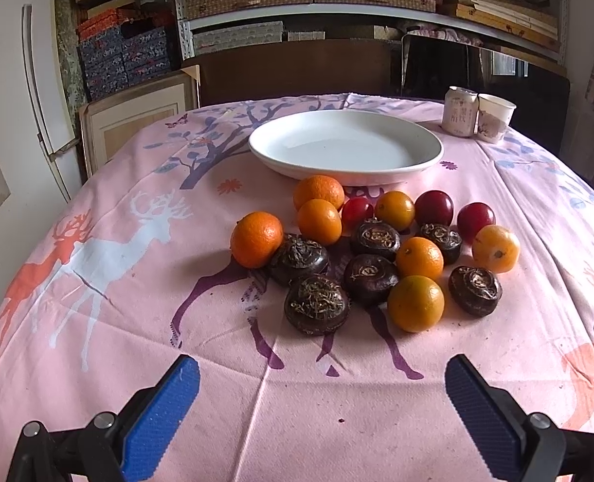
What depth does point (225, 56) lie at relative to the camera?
1.096 m

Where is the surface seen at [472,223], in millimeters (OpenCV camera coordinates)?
(155, -19, 234)

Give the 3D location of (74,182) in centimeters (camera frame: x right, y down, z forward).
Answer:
(-114.2, -33.5, 120.6)

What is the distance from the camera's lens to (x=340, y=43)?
1058mm

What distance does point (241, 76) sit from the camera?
114.3 centimetres

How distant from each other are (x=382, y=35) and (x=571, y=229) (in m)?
1.245

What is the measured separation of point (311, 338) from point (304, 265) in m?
0.053

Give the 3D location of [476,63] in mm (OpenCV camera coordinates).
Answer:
(1517, -1637, 1955)

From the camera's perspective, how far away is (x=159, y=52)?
1106mm

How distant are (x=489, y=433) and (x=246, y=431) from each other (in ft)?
0.410

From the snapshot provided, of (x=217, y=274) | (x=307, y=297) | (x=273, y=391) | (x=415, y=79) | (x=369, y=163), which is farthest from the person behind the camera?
(x=415, y=79)

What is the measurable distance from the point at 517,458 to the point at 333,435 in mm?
107

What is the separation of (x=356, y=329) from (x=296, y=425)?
77 mm

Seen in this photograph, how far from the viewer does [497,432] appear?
5.7cm

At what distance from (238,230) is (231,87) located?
3.876 ft

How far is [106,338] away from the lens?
19.3 cm

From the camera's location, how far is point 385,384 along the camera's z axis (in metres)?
0.153

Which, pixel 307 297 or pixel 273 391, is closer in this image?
pixel 273 391

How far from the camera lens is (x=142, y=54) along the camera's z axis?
110.0cm

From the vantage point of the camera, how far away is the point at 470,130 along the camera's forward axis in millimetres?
462

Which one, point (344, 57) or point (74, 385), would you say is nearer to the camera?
point (74, 385)

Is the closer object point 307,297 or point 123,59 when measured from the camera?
point 307,297

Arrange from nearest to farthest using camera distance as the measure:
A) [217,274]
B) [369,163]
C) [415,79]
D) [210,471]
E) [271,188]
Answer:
1. [210,471]
2. [217,274]
3. [271,188]
4. [369,163]
5. [415,79]
